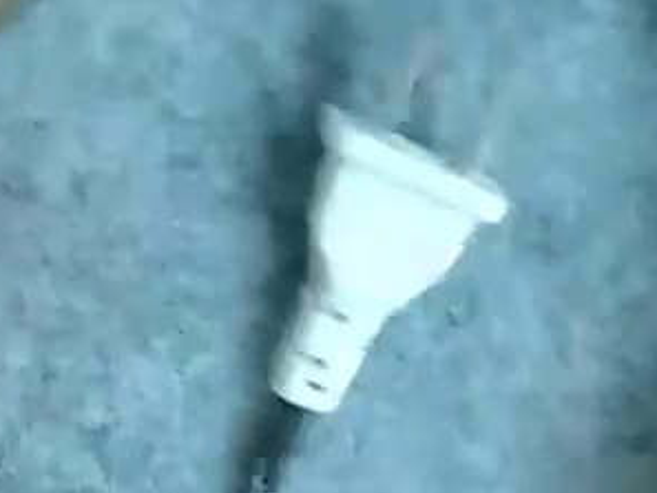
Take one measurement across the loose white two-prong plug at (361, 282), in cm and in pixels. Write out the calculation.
Real size ≈ 3.9 cm
Edge pixels: (307, 409), (420, 147)
Size in the image = √((420 − 307)² + (409 − 147)²) = 285 px
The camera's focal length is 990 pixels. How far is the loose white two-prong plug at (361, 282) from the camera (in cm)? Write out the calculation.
Depth = focal length × real size / size in the image = 990 × 3.9 / 285 = 13.5 cm
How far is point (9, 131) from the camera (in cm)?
12.9
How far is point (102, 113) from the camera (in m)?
0.129
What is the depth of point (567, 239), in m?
0.136
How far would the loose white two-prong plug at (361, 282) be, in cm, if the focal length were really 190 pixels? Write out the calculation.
Depth = focal length × real size / size in the image = 190 × 3.9 / 285 = 2.6 cm
